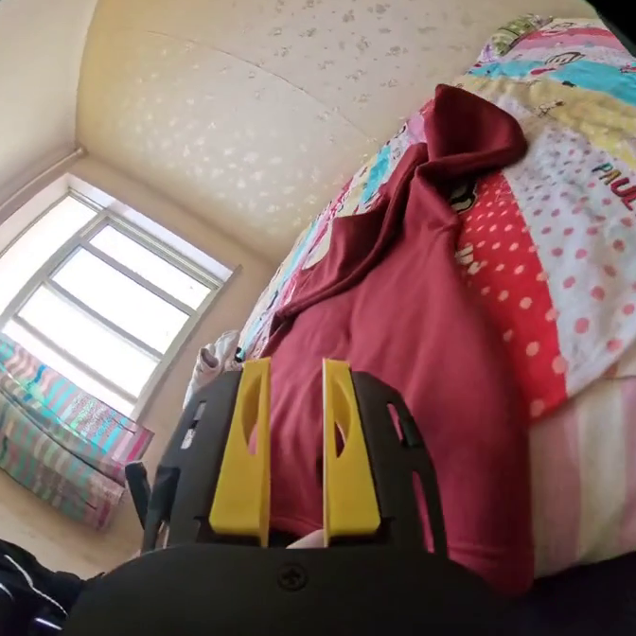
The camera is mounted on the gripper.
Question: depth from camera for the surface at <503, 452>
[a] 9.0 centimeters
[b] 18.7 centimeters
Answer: [a]

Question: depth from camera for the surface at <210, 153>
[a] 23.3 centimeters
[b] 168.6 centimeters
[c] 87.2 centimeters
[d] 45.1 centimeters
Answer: [b]

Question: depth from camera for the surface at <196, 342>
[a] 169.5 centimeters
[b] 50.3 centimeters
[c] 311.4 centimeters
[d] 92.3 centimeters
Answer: [a]

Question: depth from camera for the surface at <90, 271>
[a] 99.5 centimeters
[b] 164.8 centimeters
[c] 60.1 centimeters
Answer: [b]

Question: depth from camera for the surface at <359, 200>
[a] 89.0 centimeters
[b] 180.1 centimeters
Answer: [a]

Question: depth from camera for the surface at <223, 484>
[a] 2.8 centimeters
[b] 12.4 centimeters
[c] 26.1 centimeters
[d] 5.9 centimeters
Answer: [d]

